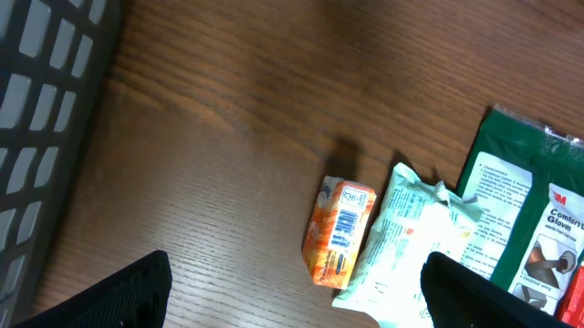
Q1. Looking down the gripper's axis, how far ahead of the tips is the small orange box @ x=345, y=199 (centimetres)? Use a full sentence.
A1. For the fingertips to be even with the small orange box, the arm must advance 10.1 cm.

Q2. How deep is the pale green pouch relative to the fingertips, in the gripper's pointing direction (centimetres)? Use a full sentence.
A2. For the fingertips to be even with the pale green pouch, the arm must advance 11.9 cm.

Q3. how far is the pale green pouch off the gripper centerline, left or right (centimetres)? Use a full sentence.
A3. Compared with the fingertips, the pale green pouch sits off to the side by 10.4 cm right.

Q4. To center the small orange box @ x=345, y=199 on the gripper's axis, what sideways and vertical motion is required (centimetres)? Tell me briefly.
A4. You'd move 3.5 cm right and 3.9 cm down.

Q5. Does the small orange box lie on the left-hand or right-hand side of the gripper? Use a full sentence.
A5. To line up with the small orange box, the gripper must shift right.

